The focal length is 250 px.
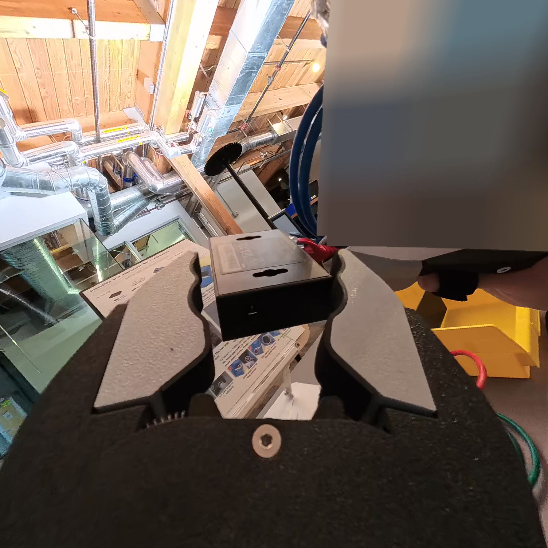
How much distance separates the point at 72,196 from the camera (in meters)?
2.433

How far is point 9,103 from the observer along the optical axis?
2.152m

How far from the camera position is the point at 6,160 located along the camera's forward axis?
1.912m

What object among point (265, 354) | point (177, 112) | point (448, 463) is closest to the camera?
point (448, 463)

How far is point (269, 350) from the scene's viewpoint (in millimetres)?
524

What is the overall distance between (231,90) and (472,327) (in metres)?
3.108

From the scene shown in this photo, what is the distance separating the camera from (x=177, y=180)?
3.338 m

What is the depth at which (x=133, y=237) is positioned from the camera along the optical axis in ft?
12.608

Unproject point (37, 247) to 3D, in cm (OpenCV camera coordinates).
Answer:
(-312.3, -35.6, 318.8)

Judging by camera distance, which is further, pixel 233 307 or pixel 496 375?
pixel 496 375

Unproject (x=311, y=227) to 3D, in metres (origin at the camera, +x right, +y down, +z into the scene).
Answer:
(0.025, -0.033, 0.170)

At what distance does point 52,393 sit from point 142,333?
0.024m

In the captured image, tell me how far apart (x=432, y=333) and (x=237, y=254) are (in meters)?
0.092

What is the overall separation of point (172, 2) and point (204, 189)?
1.716m

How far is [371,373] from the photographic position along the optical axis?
68 mm

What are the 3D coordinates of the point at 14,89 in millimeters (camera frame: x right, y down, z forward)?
(-2284, -1620, 2080)

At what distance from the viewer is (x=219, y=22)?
2.526 metres

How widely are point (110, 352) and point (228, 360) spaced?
0.449 m

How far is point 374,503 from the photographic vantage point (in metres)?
0.043

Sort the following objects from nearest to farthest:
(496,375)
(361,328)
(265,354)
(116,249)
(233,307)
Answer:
1. (361,328)
2. (233,307)
3. (496,375)
4. (265,354)
5. (116,249)

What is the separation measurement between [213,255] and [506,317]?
544mm

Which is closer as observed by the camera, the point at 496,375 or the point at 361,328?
the point at 361,328

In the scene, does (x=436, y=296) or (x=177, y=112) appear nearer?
(x=436, y=296)
